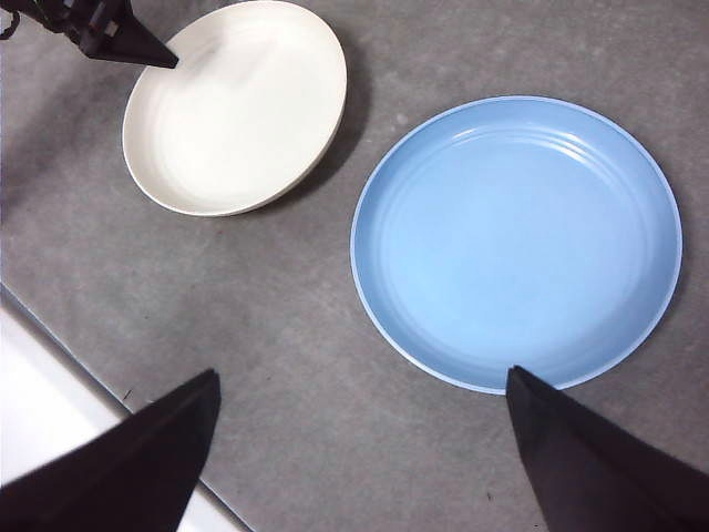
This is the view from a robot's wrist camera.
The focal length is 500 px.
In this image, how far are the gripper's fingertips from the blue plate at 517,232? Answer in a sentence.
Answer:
The distance from the fingertips to the blue plate at 517,232 is 24.0 cm.
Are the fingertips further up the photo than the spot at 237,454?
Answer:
Yes.
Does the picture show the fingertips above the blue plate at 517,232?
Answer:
No.
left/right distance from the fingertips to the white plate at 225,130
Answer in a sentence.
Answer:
The lateral shift required before the jaws line up with the white plate at 225,130 is 11.8 cm left.
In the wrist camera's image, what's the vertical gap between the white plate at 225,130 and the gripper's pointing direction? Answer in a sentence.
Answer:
In the eye-in-hand camera, the up/down gap between the gripper's aim and the white plate at 225,130 is 2.4 cm up.
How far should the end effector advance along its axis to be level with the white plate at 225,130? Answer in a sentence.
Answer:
Measured along the approach axis, the fingertips are short of the white plate at 225,130 by 33.6 cm.
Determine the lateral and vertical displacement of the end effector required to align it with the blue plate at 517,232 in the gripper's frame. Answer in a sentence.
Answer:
In gripper coordinates, pointing the fingers straight at the blue plate at 517,232 calls for a shift of 10.3 cm right and 2.9 cm down.
